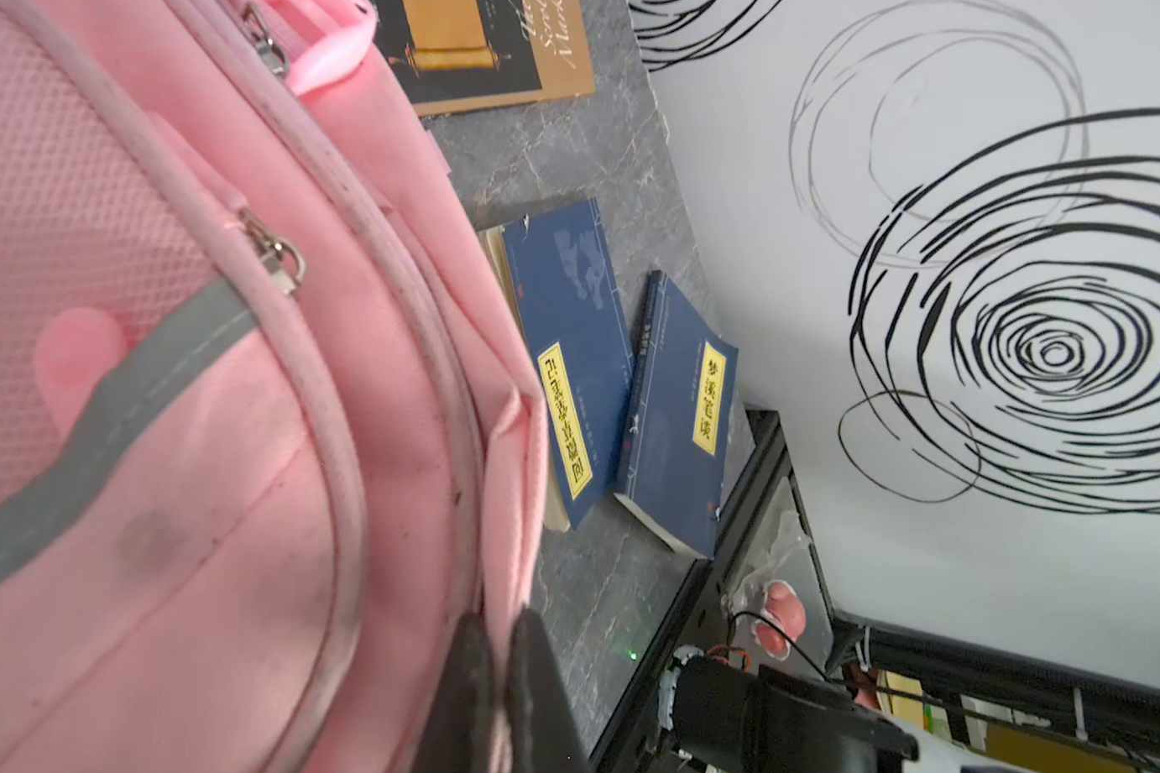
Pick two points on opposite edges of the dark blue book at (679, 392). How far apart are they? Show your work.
Physical size ≈ 18.9 cm
Edge pixels: (662, 538), (690, 303)
Size in the image = √((690 − 662)² + (538 − 303)²) = 237 px
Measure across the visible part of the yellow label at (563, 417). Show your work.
Physical size ≈ 9.2 cm
Edge pixels: (547, 349), (582, 490)
Size in the image = √((582 − 547)² + (490 − 349)²) = 145 px
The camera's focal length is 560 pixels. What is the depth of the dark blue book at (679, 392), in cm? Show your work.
Distance = focal length × physical size / size in the image = 560 × 18.9 / 237 = 44.7 cm
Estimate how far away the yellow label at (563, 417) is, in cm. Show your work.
Distance = focal length × physical size / size in the image = 560 × 9.2 / 145 = 35.5 cm
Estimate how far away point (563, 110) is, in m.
0.421
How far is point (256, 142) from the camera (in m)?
0.126
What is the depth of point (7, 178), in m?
0.104
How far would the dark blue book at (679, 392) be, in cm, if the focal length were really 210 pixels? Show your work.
Distance = focal length × physical size / size in the image = 210 × 18.9 / 237 = 16.7 cm
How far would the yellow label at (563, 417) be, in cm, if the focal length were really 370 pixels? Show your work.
Distance = focal length × physical size / size in the image = 370 × 9.2 / 145 = 23.5 cm
